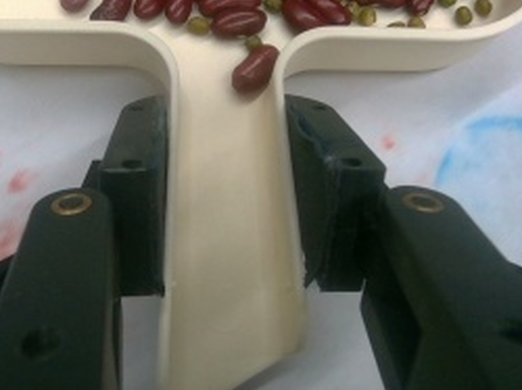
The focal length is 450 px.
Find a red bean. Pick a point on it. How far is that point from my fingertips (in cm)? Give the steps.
Where the fingertips would meet: pixel (220, 145), depth: about 10.8 cm
Red bean: pixel (251, 76), depth: about 10.7 cm
Forward = object depth - fingertip depth = 10.7 - 10.8 = -0.1 cm
Right of the fingertips: about 0.7 cm
Down from the fingertips: about -1.6 cm
Total distance = sqrt(forward^2 + right^2 + down^2) = sqrt((-0.1)^2 + 0.7^2 + (-1.6)^2) = 1.7 cm
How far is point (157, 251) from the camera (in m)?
0.077
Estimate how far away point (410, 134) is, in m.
0.122
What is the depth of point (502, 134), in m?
0.122
